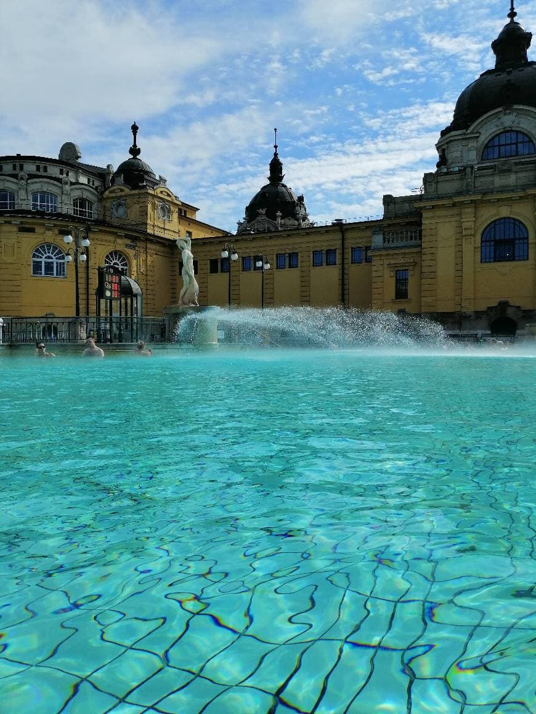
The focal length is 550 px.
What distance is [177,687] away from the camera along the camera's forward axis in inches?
79.1

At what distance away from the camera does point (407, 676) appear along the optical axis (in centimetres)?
208

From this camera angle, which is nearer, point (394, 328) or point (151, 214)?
point (394, 328)

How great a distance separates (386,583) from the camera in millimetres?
2801

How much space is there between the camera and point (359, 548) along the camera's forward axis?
3195 millimetres

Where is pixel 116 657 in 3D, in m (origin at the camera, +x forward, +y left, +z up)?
(2.20, 0.60, -1.19)

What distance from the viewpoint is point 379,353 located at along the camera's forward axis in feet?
83.3

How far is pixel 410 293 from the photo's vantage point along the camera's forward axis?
4028 centimetres

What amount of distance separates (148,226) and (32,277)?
1200 cm

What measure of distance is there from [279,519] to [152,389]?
7.64 m

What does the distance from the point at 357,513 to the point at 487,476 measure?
1456 mm

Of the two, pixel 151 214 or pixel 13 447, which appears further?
pixel 151 214

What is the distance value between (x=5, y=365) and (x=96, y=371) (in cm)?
454

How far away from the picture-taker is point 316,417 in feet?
24.3

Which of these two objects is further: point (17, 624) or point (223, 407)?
point (223, 407)

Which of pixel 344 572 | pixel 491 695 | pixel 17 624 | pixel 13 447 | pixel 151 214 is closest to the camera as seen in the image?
pixel 491 695

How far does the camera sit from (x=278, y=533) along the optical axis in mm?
3443

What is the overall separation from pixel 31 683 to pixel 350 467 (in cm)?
325

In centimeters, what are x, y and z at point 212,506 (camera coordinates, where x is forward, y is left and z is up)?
(391, 39, -106)

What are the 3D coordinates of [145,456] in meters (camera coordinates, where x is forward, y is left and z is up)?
(5.36, 1.19, -0.96)

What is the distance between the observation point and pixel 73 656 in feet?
7.28

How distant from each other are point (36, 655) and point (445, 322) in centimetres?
3802

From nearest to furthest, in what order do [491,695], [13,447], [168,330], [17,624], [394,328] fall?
[491,695] < [17,624] < [13,447] < [168,330] < [394,328]
